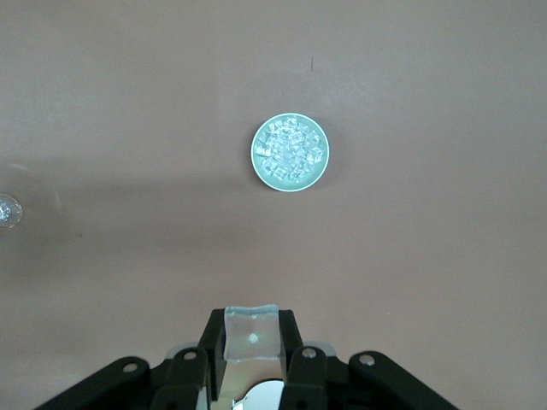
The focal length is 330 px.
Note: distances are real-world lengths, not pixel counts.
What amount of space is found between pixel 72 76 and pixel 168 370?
0.644 metres

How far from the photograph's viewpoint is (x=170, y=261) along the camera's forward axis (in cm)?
67.0

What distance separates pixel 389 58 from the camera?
58.5 centimetres

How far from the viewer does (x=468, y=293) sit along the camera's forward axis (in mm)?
695

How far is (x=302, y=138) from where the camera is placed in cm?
58.6

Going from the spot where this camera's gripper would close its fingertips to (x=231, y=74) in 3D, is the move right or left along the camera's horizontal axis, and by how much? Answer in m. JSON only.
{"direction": "left", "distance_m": 0.068}

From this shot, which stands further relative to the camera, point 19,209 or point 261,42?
point 19,209

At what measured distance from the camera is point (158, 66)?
0.584 m

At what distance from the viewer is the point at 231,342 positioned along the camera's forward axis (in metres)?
0.148

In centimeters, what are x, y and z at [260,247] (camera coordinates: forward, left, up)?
(66.5, 3.0, -8.2)

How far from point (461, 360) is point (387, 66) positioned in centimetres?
65.3

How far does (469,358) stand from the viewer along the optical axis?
0.733 m

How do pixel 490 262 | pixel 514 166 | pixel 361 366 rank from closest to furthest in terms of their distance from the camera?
pixel 361 366, pixel 514 166, pixel 490 262

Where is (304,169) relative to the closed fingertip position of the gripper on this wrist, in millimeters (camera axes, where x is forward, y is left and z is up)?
(432, -63, 126)

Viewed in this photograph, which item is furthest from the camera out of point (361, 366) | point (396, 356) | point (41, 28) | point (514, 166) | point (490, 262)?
point (396, 356)

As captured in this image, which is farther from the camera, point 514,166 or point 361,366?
point 514,166

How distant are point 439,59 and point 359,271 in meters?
0.425

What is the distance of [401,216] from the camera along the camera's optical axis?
654 millimetres

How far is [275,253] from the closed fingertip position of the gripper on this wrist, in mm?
506

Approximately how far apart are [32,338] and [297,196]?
64.7 centimetres

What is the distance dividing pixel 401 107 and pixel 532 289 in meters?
0.484

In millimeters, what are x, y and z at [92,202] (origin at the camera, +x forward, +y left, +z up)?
(640, 356, 9)

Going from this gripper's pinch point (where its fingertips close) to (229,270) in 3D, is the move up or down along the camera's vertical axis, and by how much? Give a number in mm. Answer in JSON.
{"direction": "down", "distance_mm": 71}

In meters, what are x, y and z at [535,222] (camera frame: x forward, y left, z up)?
(0.660, -0.524, -0.033)

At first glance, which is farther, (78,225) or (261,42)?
(78,225)

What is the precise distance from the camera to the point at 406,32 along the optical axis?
57.5 cm

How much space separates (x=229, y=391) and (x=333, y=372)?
2.410ft
